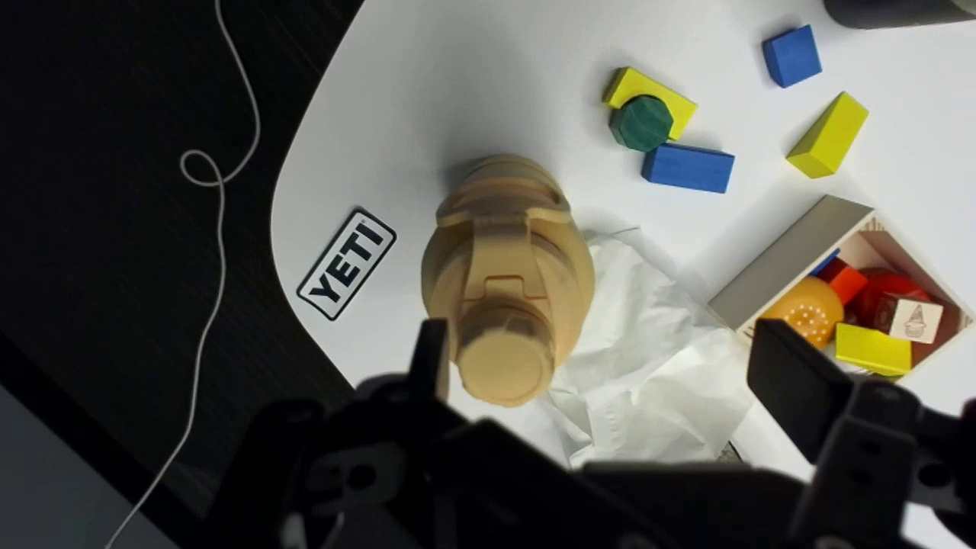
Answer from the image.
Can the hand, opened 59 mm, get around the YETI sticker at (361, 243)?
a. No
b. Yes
b
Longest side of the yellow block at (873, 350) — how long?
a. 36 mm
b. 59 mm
b
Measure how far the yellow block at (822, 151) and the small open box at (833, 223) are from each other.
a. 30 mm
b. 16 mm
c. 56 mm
c
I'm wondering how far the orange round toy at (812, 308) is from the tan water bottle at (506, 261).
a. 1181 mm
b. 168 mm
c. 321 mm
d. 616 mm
c
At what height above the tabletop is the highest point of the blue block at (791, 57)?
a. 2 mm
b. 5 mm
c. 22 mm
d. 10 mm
c
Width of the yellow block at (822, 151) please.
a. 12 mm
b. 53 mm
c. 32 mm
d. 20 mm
c
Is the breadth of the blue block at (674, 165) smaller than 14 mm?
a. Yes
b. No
b
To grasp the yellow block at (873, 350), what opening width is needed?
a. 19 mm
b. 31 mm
b
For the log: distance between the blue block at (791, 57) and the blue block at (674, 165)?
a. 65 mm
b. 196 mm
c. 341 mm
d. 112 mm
d
